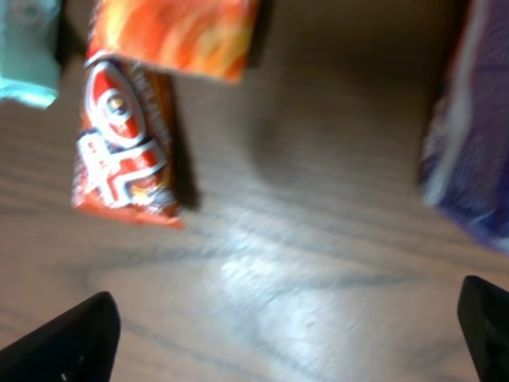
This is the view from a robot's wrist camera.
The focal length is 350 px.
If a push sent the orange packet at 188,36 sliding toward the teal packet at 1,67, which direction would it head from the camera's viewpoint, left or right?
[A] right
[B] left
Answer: [B] left
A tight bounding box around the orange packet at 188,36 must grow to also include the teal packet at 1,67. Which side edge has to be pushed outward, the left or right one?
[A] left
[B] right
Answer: [A] left
